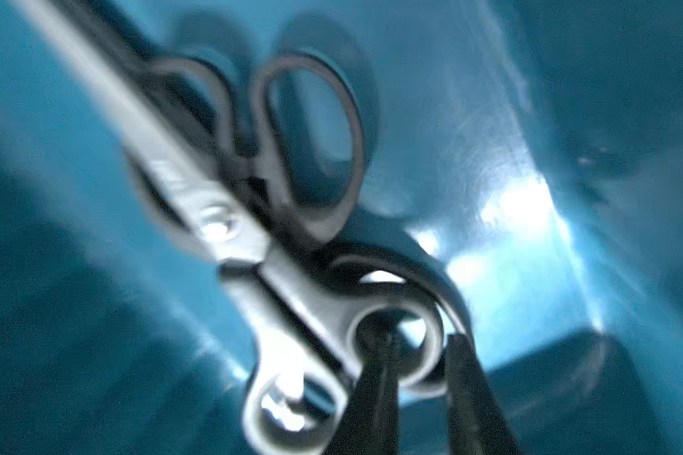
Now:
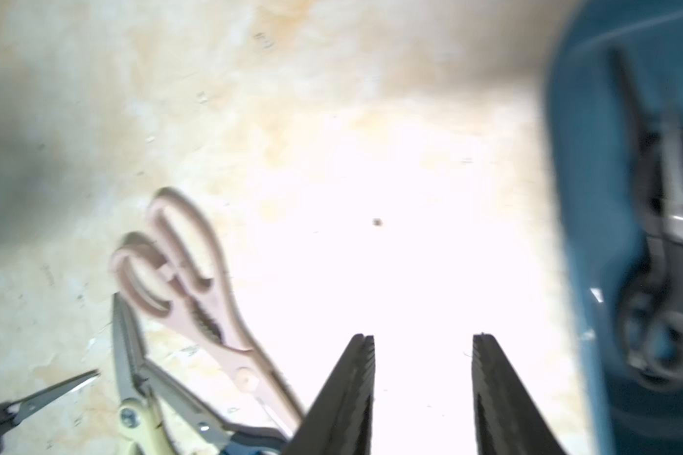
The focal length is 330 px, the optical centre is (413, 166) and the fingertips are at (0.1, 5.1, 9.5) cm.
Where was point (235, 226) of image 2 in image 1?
out of view
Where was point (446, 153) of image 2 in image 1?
out of view
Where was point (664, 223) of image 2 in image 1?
[208, 244]
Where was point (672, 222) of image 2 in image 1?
[210, 247]
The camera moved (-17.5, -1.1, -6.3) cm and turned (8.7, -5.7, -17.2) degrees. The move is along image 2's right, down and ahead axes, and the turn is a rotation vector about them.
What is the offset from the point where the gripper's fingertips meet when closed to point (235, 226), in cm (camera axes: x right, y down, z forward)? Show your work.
Same point in image 1: out of view, so can't triangulate
Depth by eye ≈ 21.2 cm
Right of the camera ≈ -11.5 cm
Down from the camera ≈ 3.6 cm
Offset = (right, down, depth) - fingertips = (-11.5, 3.6, 21.2) - (0.1, 5.1, 9.5) = (-11.6, -1.5, 11.7) cm
If I closed now, would that point be between the fingertips? no
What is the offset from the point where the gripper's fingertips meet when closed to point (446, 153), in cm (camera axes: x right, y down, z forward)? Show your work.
Same point in image 1: out of view, so can't triangulate
Depth by eye ≈ 18.7 cm
Right of the camera = (x - centre x) * depth / focal length = (446 - 413) * 18.7 / 330 = 1.9 cm
Down from the camera = (y - centre y) * depth / focal length = (153 - 166) * 18.7 / 330 = -0.7 cm
Offset = (right, down, depth) - fingertips = (1.9, -0.7, 18.7) - (0.1, 5.1, 9.5) = (1.8, -5.8, 9.2) cm
If I closed now, would that point be between the fingertips? no
